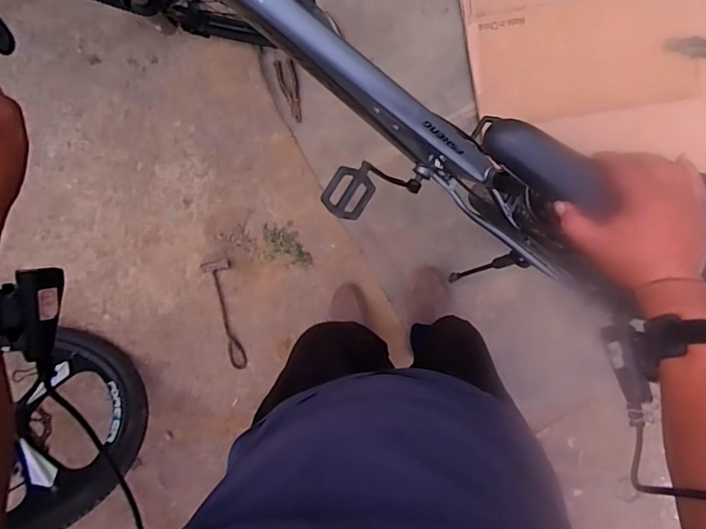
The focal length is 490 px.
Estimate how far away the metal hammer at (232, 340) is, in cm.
133.2
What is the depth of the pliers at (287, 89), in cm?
128.5
